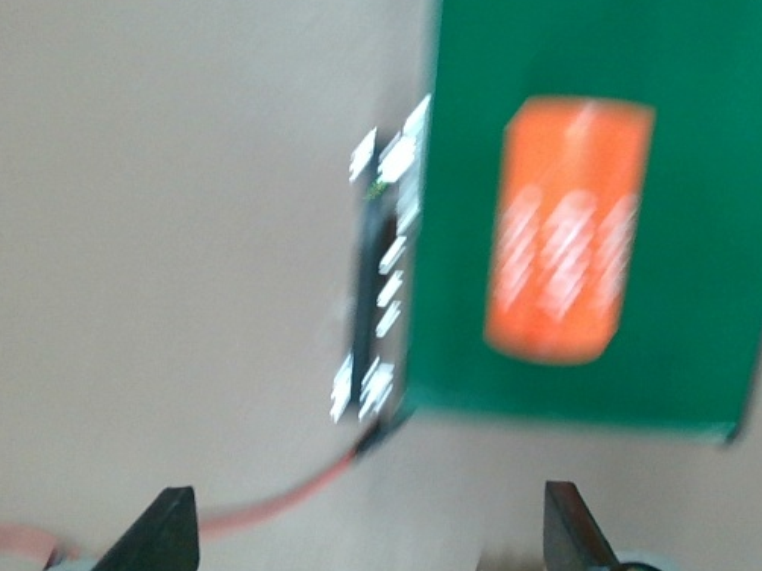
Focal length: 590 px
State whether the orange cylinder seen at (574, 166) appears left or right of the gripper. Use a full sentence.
Horizontally, the orange cylinder is offset from the gripper to the right.
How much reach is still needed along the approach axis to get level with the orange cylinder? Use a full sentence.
The forward offset of the orange cylinder from the gripper's fingertips along the gripper's pointing direction is 4.0 cm.
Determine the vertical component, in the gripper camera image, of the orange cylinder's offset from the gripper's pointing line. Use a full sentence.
The vertical component of the orange cylinder's offset from the gripper axis, in the wrist image, is 9.5 cm up.
